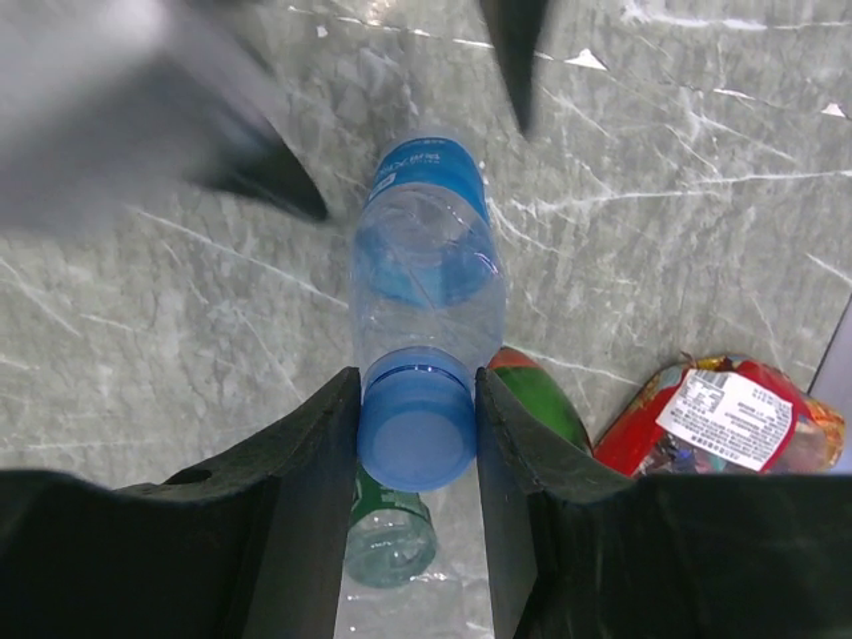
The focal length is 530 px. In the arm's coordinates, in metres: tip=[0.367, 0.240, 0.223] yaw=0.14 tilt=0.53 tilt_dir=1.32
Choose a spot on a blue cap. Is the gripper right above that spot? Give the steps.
Blue cap: at (418, 420)
Going straight down, the gripper lands at: (417, 381)
Offset right in the image ≈ -0.003 m
Offset up in the image ≈ 0.000 m
Image right, in the arm's axes = (cos(yaw), sin(yaw)) = (cos(0.14), sin(0.14)) = (0.990, 0.140)
Image up, in the arm's axes = (-sin(yaw), cos(yaw)) = (-0.140, 0.990)
Move = offset right · image right + offset up · image up = -0.003 · (0.990, 0.140) + 0.000 · (-0.140, 0.990) = (-0.003, 0.000) m
New position = tip + move = (0.367, 0.240) + (-0.003, 0.000) = (0.364, 0.240) m
Length of the move = √((-0.003)² + 0.000²) = 0.003 m
Lined up (within 0.02 m)? 0.003 < 0.02, so yes
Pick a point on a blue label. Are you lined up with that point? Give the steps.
Blue label: at (427, 160)
Going straight down, the gripper lands at: (417, 381)
Offset right in the image ≈ 0.029 m
Offset up in the image ≈ 0.048 m
Image right, in the arm's axes = (cos(yaw), sin(yaw)) = (cos(0.14), sin(0.14)) = (0.990, 0.140)
Image up, in the arm's axes = (-sin(yaw), cos(yaw)) = (-0.140, 0.990)
Move = offset right · image right + offset up · image up = 0.029 · (0.990, 0.140) + 0.048 · (-0.140, 0.990) = (0.022, 0.052) m
New position = tip + move = (0.367, 0.240) + (0.022, 0.052) = (0.389, 0.292) m
Length of the move = √(0.022² + 0.052²) = 0.056 m
Lined up (within 0.02 m)? 0.056 ≥ 0.02, so no
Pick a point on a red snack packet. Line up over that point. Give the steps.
Red snack packet: at (728, 413)
Going straight down, the gripper lands at: (417, 381)
Offset right in the image ≈ 0.256 m
Offset up in the image ≈ -0.135 m
Image right, in the arm's axes = (cos(yaw), sin(yaw)) = (cos(0.14), sin(0.14)) = (0.990, 0.140)
Image up, in the arm's axes = (-sin(yaw), cos(yaw)) = (-0.140, 0.990)
Move = offset right · image right + offset up · image up = 0.256 · (0.990, 0.140) + (-0.135) · (-0.140, 0.990) = (0.272, -0.098) m
New position = tip + move = (0.367, 0.240) + (0.272, -0.098) = (0.639, 0.142) m
Length of the move = √(0.272² + (-0.098)²) = 0.289 m
Lined up before moving (within 0.02 m)? 0.289 ≥ 0.02, so no
